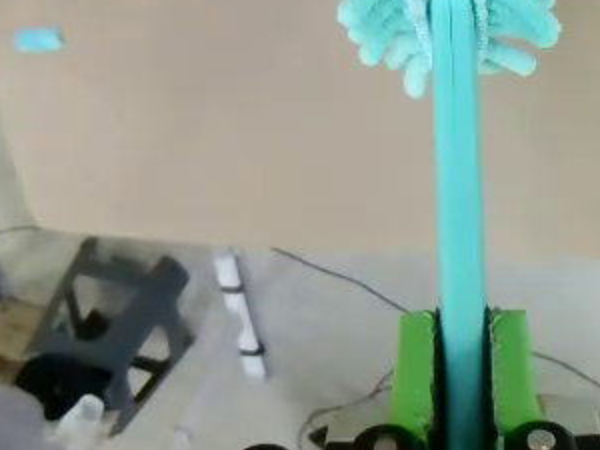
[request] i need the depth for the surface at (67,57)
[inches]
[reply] 24.0
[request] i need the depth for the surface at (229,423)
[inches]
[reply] 91.6
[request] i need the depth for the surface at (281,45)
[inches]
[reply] 21.3
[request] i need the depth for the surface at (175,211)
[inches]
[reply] 26.3
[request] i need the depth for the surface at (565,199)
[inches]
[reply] 21.6
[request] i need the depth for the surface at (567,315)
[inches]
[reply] 66.3
